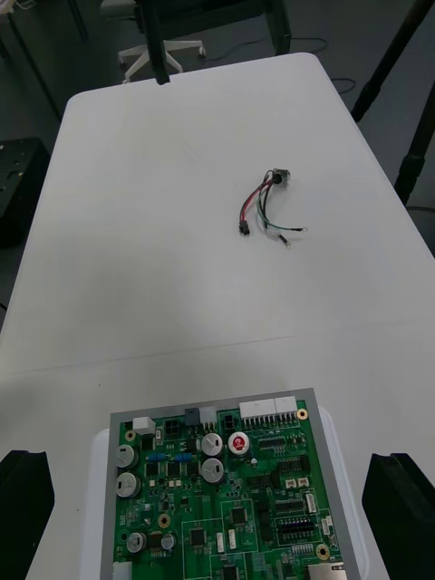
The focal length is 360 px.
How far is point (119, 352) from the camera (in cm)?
52.8
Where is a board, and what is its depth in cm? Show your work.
Position in the image: (271, 502)
Endpoints: (116, 504), (325, 487)
Span in the image = √((325 - 116)² + (504 - 487)²) = 210 px
True span ≈ 17.4 cm
Depth = focal length × true span / span in the image = 360 × 17.4 / 210 = 29.8 cm
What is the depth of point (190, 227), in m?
0.663
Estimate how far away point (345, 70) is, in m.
2.507
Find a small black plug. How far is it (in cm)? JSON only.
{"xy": [244, 228], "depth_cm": 63.2}
